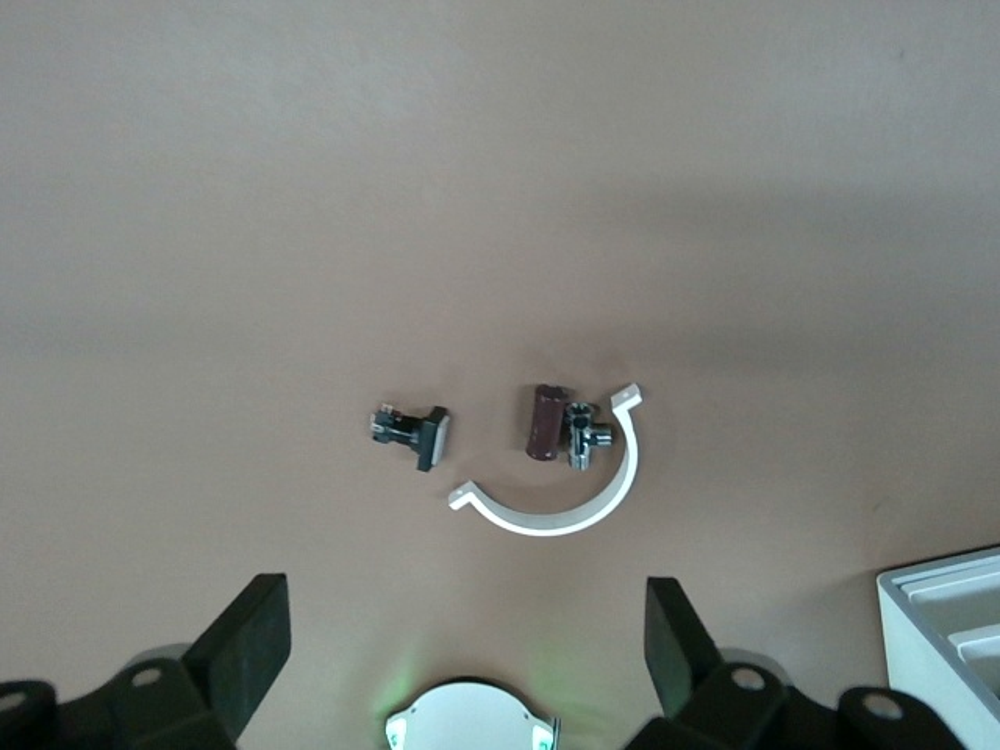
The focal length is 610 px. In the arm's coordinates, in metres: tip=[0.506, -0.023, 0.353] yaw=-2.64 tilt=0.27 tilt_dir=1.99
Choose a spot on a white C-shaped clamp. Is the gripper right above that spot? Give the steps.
White C-shaped clamp: at (533, 524)
Going straight down, the gripper lands at: (501, 306)
Error right in the image: about 0.027 m
Error up in the image: about -0.207 m
Image right, in the arm's axes = (cos(yaw), sin(yaw)) = (cos(-2.64), sin(-2.64)) = (-0.877, -0.481)
Image up, in the arm's axes = (-sin(yaw), cos(yaw)) = (0.481, -0.877)
Move = error right * image right + error up * image up = 0.027 * (-0.877, -0.481) + (-0.207) * (0.481, -0.877) = (-0.123, 0.169) m
Goal = tip + move = (0.506, -0.023) + (-0.123, 0.169) = (0.383, 0.146) m
Length of the move = sqrt((-0.123)^2 + 0.169^2) = 0.209 m
Lined up (within 0.02 m)? 0.209 >= 0.02, so no
